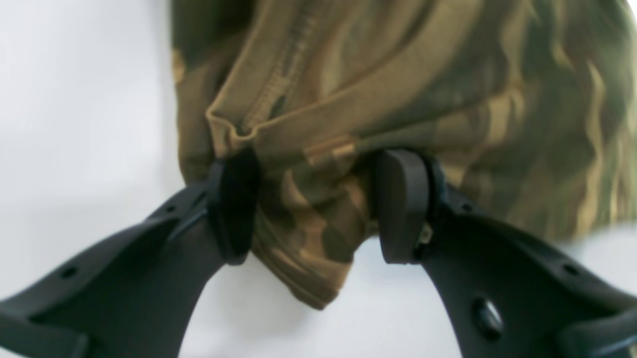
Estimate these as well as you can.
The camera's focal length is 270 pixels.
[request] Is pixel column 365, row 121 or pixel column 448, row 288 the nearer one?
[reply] pixel column 448, row 288
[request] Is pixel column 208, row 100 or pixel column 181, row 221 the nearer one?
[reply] pixel column 181, row 221
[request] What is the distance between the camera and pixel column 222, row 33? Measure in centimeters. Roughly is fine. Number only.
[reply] 10
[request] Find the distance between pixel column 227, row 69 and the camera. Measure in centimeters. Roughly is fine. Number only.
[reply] 9
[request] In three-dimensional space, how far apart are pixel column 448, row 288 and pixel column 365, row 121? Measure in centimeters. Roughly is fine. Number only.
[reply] 6
